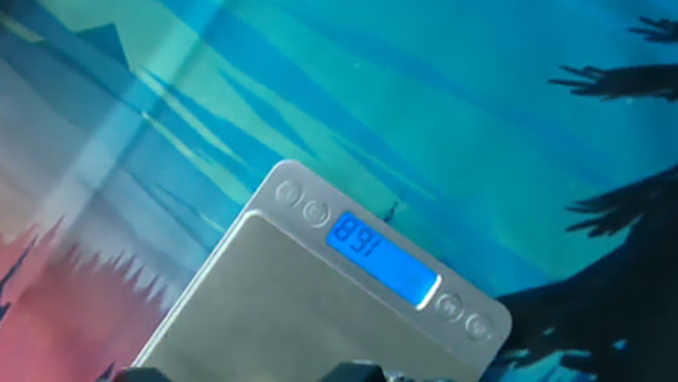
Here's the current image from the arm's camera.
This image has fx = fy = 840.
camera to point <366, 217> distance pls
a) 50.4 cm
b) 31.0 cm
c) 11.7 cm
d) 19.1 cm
b
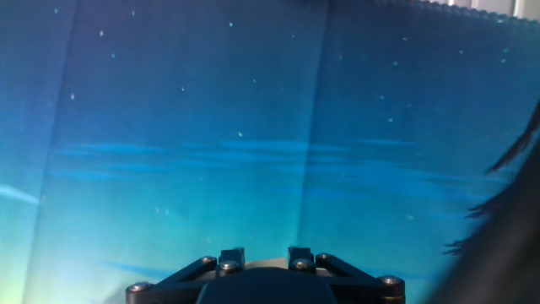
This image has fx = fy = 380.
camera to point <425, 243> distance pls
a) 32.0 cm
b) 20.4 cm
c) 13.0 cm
a
